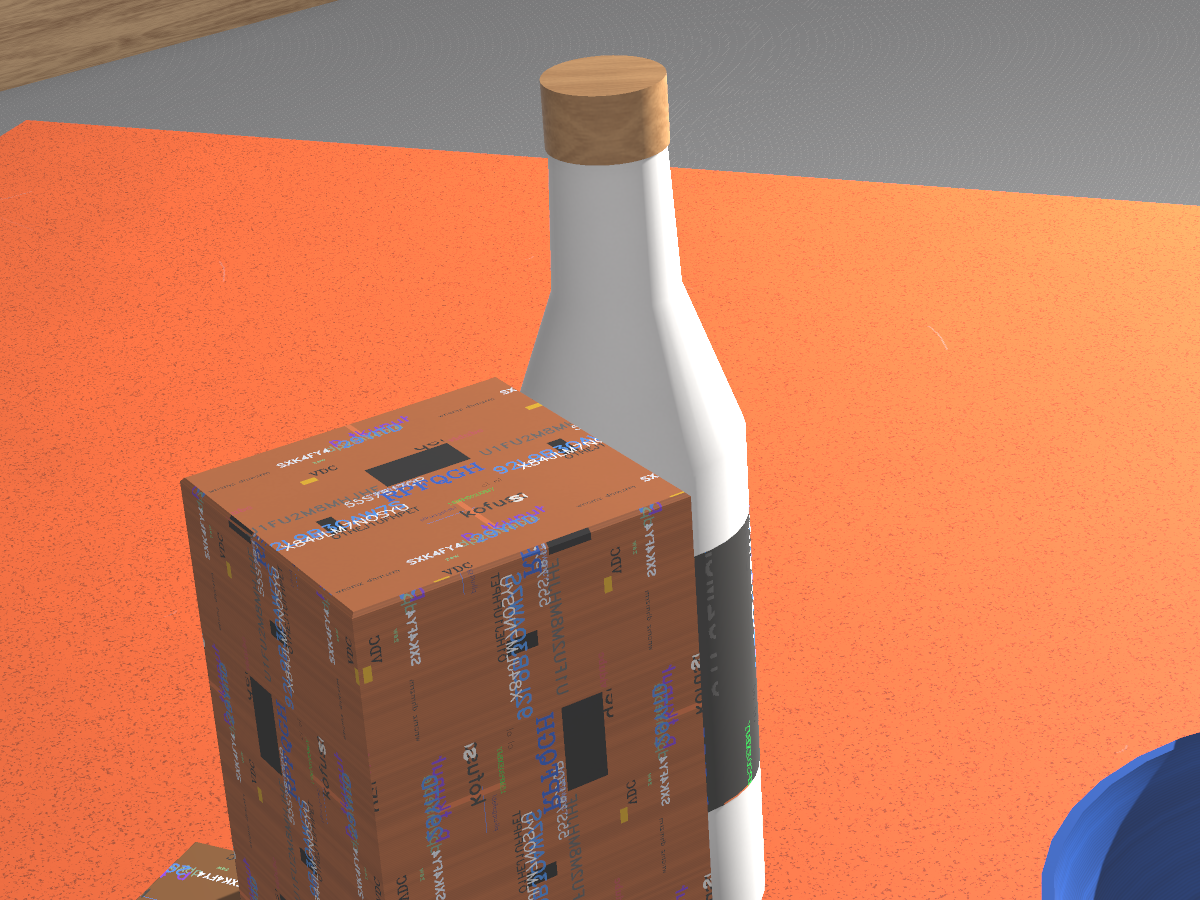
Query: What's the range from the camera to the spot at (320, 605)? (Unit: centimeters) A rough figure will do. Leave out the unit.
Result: 49
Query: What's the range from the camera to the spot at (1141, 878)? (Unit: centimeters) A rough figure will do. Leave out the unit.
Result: 69
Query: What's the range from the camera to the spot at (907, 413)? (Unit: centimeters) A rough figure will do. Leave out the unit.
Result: 100
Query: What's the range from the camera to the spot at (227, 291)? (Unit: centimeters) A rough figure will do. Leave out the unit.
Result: 115
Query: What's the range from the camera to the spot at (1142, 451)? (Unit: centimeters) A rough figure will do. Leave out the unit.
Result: 96
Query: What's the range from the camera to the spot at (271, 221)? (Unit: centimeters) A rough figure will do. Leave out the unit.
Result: 122
